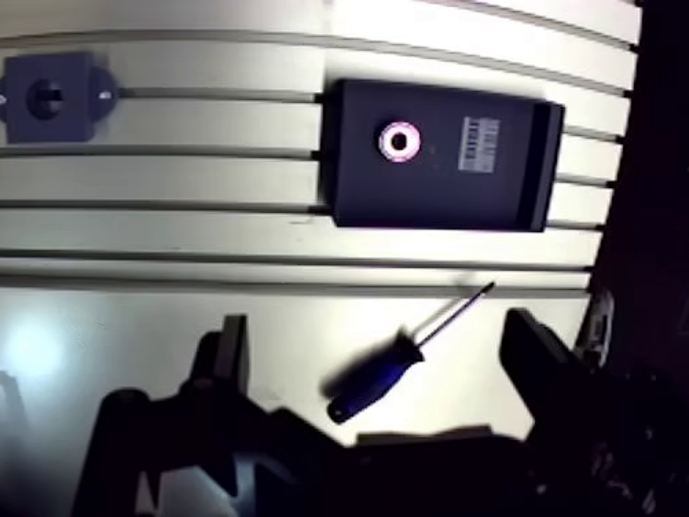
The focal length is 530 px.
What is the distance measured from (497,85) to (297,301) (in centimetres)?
27.6

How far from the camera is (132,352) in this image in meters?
0.48

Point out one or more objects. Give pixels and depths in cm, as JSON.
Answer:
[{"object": "white label", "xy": [483, 142], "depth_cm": 46.7}, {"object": "table", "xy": [117, 323], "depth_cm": 46.9}, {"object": "screwdriver", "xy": [409, 351], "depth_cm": 51.6}, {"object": "dark flat tray", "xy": [449, 193], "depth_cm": 48.2}, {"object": "bearing", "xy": [399, 142], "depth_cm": 45.1}, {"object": "housing", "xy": [48, 98], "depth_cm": 37.5}]

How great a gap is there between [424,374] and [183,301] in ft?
0.87

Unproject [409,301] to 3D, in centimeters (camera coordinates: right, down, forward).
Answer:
(6.4, 4.2, 51.8)

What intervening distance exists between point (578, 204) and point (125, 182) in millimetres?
449

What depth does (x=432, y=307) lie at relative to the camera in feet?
1.73

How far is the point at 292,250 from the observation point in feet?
1.59

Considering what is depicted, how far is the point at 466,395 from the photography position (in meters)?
0.58

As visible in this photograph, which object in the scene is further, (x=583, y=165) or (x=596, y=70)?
(x=583, y=165)

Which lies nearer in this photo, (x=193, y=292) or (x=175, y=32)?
(x=175, y=32)

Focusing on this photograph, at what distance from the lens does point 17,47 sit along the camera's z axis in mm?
361

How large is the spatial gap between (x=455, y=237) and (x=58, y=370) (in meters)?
0.42

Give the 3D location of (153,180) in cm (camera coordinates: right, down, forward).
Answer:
(-16.4, -6.8, 43.3)

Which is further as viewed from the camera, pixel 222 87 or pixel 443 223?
pixel 443 223

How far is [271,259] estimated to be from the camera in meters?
0.49

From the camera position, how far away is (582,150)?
0.50m

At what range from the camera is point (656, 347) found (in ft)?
6.62
